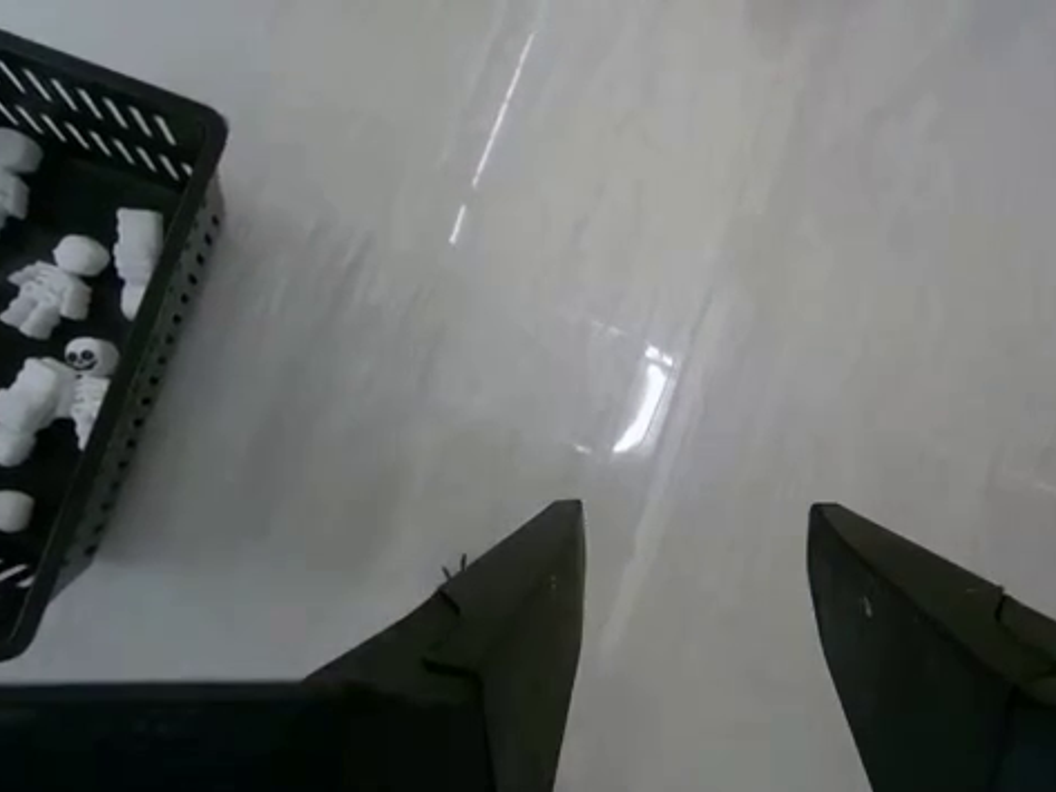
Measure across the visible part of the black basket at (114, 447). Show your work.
Physical span: about 14.5 cm
Opposite edges: (70, 56), (70, 583)
Span in pixels = 583 - 56 = 527 px
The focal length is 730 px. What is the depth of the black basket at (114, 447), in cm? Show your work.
Distance from the camera = focal length * physical span / span in pixels = 730 * 14.5 / 527 = 20.1 cm
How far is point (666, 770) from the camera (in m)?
0.269
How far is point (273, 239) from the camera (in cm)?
25.2
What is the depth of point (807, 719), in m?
0.282
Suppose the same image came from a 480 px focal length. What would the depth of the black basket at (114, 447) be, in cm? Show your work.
Distance from the camera = focal length * physical span / span in pixels = 480 * 14.5 / 527 = 13.2 cm
